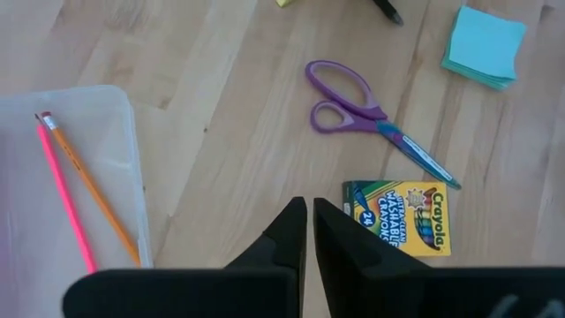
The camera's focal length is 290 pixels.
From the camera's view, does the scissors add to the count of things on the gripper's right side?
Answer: Yes
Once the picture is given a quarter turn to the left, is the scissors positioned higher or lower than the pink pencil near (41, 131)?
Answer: Higher
